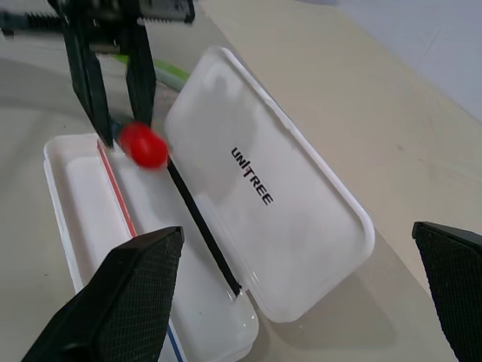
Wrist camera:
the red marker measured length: 3.4 cm
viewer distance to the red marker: 20.8 cm
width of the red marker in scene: 2.1 cm
